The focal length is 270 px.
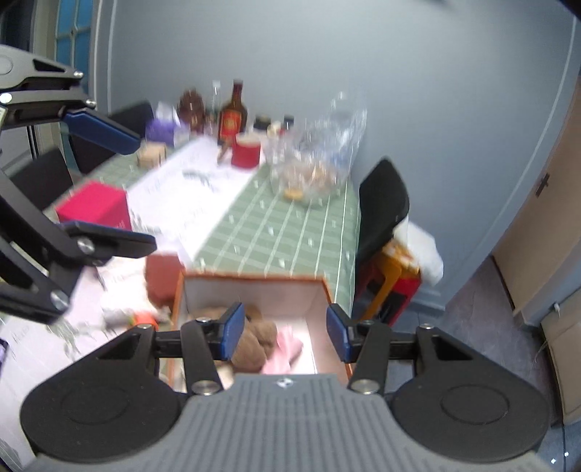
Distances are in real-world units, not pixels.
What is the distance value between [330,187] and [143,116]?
0.80 metres

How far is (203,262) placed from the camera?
53.5cm

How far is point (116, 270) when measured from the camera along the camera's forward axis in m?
0.45

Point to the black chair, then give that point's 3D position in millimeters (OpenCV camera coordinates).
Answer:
(383,214), at (250, -77, 663)

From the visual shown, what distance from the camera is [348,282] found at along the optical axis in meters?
0.58

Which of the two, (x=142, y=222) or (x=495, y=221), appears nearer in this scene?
(x=142, y=222)

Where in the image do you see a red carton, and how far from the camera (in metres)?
(94, 211), 0.408 metres

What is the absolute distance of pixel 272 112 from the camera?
0.99 metres

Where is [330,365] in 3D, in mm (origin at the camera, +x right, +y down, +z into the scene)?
(65, 175, 366)

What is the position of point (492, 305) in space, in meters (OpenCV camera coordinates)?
(1.682, 0.491, 1.713)

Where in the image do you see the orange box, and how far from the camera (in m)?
(254, 279), 0.391 m

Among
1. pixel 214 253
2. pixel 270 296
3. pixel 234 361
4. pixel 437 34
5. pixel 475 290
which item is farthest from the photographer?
pixel 475 290

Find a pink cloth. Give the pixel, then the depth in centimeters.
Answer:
(285, 350), 38.4 centimeters

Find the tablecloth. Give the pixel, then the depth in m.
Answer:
[276,232], 0.649 m

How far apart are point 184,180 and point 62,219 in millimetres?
399

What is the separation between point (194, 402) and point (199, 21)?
48.12 inches

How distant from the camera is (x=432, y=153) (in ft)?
3.12

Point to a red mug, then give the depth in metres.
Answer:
[247, 153], 0.806 metres

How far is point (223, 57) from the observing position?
34.38 inches

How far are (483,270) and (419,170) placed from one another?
5.607ft

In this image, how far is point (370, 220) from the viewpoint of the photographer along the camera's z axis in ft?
2.38

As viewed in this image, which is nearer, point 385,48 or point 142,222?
point 142,222

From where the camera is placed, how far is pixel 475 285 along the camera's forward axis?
6.056ft
